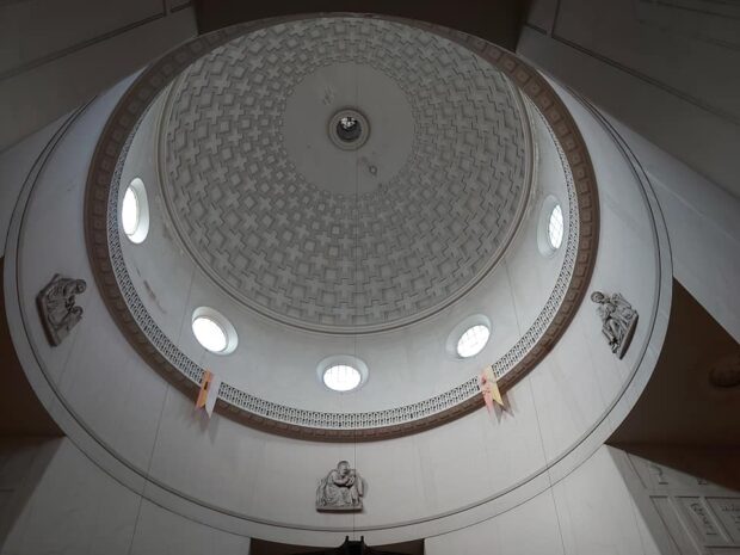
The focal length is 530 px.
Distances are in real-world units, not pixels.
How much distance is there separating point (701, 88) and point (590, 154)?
16.6ft

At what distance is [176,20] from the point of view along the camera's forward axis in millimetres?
5516

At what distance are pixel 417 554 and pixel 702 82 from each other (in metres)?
10.0

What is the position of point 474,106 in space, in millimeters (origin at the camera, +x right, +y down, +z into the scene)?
(2936, -4799, 14984)

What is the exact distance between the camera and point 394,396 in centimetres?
1379

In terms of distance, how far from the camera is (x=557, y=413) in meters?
10.2

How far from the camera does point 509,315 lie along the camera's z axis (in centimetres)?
1321

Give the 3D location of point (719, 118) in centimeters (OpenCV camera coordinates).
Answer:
(259, -118, 395)

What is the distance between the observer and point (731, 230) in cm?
480

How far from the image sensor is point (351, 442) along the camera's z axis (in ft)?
41.6

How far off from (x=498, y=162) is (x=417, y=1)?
949cm

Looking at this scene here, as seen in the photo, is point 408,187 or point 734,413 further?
point 408,187

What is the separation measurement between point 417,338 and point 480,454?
179 inches

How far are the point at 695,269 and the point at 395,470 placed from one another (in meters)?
7.93

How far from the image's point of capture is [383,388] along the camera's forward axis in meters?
14.1

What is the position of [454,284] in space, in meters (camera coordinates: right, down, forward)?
(2.47, 0.21, 15.62)

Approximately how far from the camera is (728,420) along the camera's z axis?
8.68 metres

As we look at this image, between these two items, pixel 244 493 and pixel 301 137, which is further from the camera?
pixel 301 137

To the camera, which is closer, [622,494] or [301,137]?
[622,494]

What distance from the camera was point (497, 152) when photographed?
14.8 meters

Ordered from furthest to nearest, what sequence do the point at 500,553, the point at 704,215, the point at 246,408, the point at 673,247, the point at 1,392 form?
the point at 246,408 > the point at 500,553 > the point at 1,392 > the point at 673,247 > the point at 704,215

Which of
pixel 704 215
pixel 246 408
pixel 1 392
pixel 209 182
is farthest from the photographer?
pixel 209 182

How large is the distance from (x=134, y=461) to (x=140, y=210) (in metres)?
5.91
